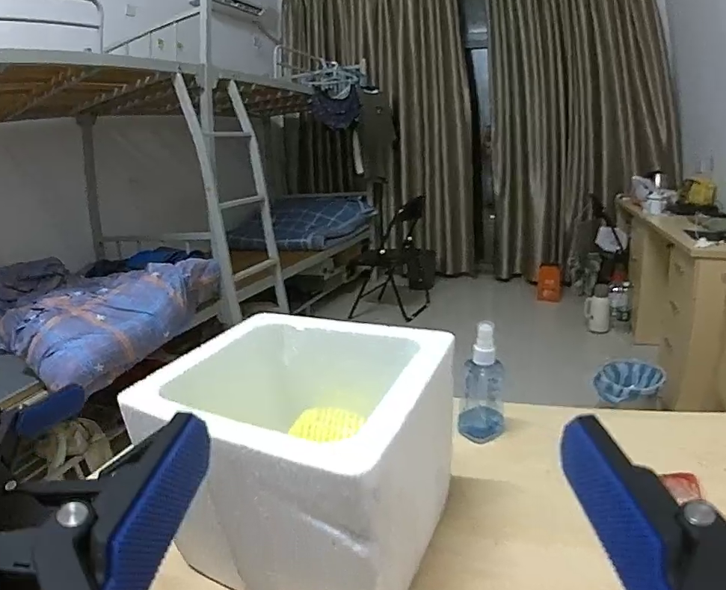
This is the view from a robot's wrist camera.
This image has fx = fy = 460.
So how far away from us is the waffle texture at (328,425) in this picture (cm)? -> About 34.2 centimetres.
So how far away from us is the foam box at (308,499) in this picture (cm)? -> About 20.7 centimetres.
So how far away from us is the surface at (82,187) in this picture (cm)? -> About 217.6 centimetres.
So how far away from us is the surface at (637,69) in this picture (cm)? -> About 268.1 centimetres.
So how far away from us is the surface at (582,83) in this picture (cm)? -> About 287.8 centimetres.
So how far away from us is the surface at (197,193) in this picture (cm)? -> About 306.3 centimetres.
